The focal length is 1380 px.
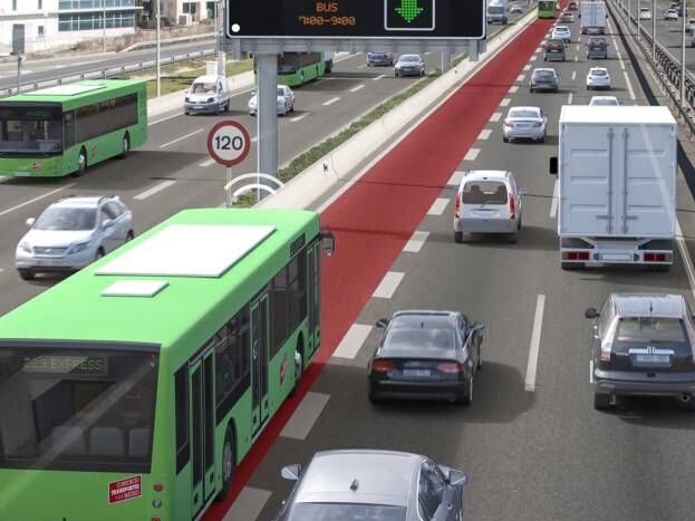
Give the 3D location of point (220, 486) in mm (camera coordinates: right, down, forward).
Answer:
(-1454, 2589, 15830)

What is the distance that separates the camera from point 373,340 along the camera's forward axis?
79.5 ft

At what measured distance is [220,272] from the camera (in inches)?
656

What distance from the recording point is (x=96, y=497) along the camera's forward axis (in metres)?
13.6

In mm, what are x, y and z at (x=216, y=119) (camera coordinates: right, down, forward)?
(-6289, -6774, 66568)

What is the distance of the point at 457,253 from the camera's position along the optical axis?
3239 centimetres

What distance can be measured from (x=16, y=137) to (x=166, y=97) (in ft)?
84.8

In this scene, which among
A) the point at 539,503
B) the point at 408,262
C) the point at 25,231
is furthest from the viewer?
the point at 25,231

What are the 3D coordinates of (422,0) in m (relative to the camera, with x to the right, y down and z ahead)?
(1.90, -6.62, 35.12)

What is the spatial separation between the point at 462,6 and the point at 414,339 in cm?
1678

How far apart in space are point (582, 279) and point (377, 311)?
553cm

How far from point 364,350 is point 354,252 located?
29.8 ft

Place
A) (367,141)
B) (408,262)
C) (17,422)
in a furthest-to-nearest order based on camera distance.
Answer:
(367,141) > (408,262) > (17,422)

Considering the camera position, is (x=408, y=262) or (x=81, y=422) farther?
(x=408, y=262)

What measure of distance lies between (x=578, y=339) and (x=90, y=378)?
496 inches

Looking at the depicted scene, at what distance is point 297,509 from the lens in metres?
12.5

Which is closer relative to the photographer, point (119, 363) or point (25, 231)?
point (119, 363)

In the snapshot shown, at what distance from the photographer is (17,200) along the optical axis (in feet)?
140

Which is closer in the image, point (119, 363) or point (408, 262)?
point (119, 363)

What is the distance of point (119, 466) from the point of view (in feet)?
44.8

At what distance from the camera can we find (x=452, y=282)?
29.0 m

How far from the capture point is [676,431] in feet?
62.5

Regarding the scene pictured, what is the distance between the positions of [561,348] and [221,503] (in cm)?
930
